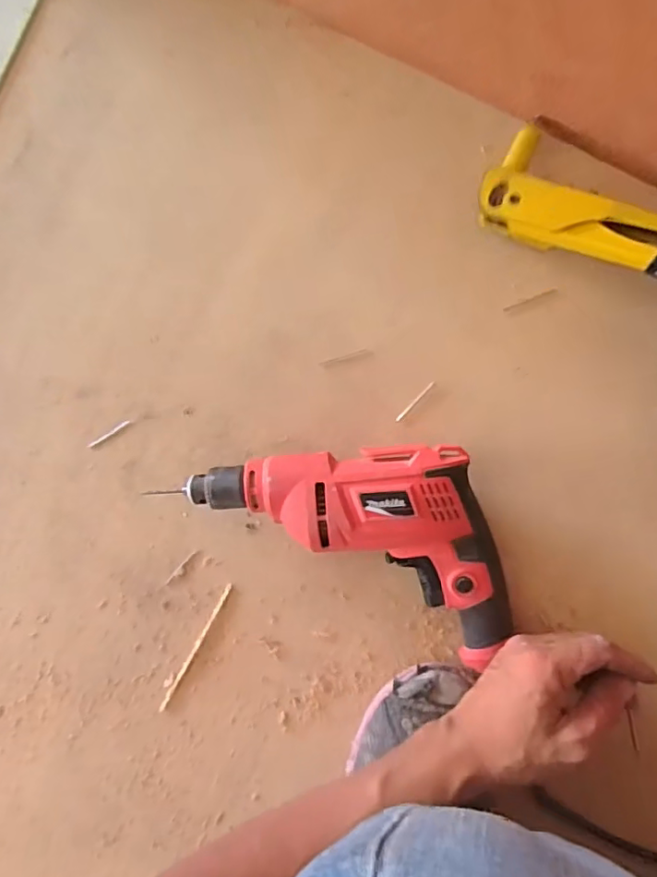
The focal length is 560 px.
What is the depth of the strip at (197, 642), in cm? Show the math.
Edges: (232, 585), (159, 712)
True size ≈ 12.4 cm
Apparent size = sqrt((232 - 159)^2 + (712 - 585)^2) = 146 px
Distance = focal length * true size / apparent size = 560 * 12.4 / 146 = 47.6 cm
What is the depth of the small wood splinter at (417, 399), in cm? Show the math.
Edges: (435, 382), (396, 422)
True size ≈ 4.5 cm
Apparent size = sqrt((435 - 396)^2 + (422 - 382)^2) = 56 px
Distance = focal length * true size / apparent size = 560 * 4.5 / 56 = 45.0 cm
